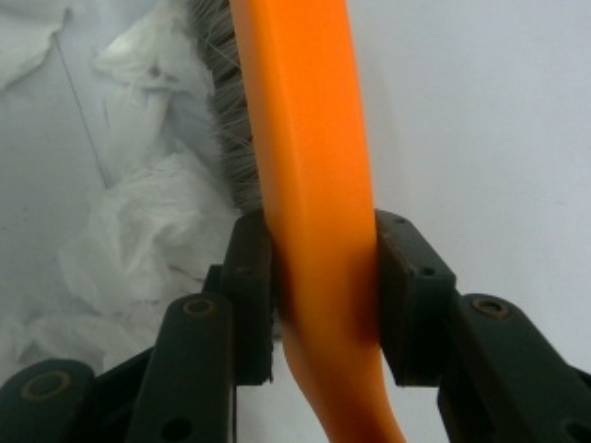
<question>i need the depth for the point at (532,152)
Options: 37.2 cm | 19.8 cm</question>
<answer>19.8 cm</answer>
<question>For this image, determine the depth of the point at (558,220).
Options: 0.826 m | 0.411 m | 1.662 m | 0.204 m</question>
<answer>0.204 m</answer>
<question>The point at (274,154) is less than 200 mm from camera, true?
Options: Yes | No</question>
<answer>Yes</answer>
